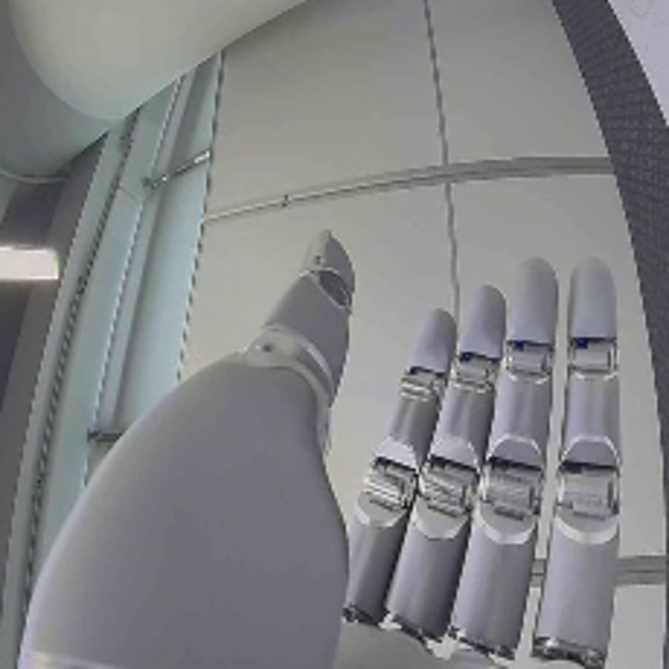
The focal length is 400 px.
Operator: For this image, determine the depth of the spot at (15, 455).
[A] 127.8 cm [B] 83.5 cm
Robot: A
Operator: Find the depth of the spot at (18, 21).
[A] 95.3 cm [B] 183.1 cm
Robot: A
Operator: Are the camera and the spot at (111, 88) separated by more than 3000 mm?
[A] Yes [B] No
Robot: B
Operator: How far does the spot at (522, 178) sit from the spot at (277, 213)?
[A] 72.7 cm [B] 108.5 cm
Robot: A
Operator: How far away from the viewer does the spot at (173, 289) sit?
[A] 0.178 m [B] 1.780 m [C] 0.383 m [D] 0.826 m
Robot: B
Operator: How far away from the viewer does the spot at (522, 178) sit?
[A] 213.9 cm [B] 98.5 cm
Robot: B
